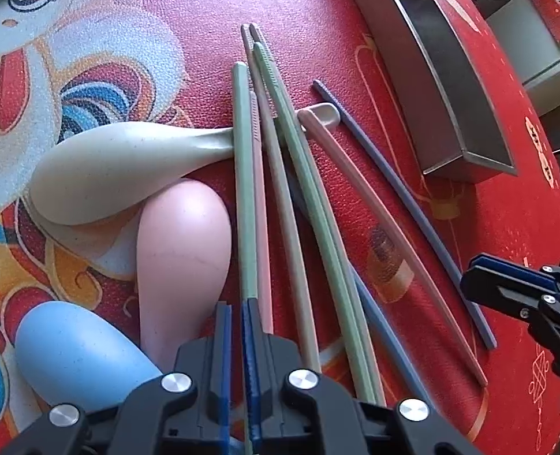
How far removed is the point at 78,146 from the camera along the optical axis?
11.3 centimetres

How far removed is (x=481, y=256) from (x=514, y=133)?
316mm

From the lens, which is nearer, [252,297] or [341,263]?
[252,297]

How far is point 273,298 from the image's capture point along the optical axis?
153mm

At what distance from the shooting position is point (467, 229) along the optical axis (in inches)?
9.70

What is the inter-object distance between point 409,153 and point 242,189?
0.141 metres

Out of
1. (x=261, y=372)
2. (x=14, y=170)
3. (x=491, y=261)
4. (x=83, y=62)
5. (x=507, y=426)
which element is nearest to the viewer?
(x=261, y=372)

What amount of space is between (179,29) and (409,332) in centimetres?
21.2

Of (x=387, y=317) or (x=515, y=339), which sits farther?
(x=515, y=339)

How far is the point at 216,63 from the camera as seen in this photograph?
17.4 centimetres

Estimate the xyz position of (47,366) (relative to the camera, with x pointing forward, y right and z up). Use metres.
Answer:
(0.088, -0.072, -0.045)

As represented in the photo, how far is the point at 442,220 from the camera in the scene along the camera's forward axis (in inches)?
9.11

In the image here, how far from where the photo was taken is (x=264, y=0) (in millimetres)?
211

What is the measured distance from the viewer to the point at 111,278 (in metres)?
0.121

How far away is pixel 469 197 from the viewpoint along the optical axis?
26.1 centimetres

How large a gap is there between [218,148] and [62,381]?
0.361 feet

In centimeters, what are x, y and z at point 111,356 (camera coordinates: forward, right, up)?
(10.0, -5.3, -4.2)

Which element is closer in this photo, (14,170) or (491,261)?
(14,170)

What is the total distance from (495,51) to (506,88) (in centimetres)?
10.8

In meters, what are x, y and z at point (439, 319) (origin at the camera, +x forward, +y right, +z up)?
(0.205, 0.102, -0.057)

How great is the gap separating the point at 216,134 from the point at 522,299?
165 mm

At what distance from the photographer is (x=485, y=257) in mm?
176

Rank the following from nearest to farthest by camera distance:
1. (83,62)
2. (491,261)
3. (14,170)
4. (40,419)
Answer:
(40,419) → (14,170) → (83,62) → (491,261)
